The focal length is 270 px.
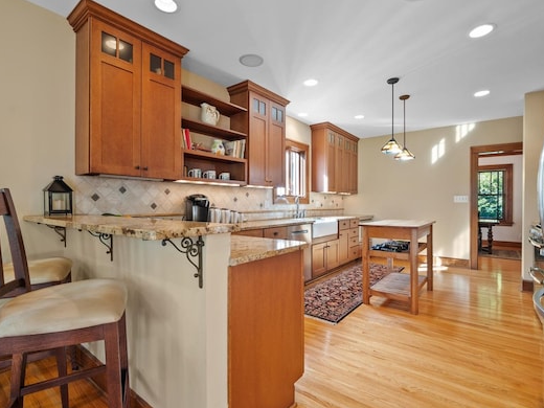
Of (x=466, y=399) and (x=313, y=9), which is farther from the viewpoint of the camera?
(x=313, y=9)

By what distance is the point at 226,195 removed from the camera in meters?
3.46

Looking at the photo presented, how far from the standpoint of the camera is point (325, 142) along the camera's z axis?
5.00 m

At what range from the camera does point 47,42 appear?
2.03 metres

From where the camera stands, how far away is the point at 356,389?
1.65m

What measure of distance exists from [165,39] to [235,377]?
2575 millimetres

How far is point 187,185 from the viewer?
2982mm

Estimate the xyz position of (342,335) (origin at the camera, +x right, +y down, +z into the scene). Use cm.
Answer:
(60, 113, 235)

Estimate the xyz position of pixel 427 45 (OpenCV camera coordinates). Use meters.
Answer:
(1.40, -1.44, 2.52)

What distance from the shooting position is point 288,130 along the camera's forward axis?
455cm

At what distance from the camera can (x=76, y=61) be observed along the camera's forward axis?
2.13 m

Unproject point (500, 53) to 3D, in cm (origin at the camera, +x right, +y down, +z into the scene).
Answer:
(221, -146, 271)

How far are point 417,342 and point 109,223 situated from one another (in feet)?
7.93

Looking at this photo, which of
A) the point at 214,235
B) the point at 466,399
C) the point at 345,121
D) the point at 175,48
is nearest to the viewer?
the point at 214,235

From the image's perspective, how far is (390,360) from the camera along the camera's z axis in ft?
6.49

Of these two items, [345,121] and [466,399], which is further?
[345,121]

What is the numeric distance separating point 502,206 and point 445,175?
10.3 ft

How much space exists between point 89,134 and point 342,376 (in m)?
2.44

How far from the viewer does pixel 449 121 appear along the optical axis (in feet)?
16.3

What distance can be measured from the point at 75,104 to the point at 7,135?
51cm

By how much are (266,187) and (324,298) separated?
1.65m

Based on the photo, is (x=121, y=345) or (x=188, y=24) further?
(x=188, y=24)

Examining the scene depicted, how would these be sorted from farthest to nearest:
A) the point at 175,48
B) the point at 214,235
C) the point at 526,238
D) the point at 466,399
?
the point at 526,238 → the point at 175,48 → the point at 466,399 → the point at 214,235
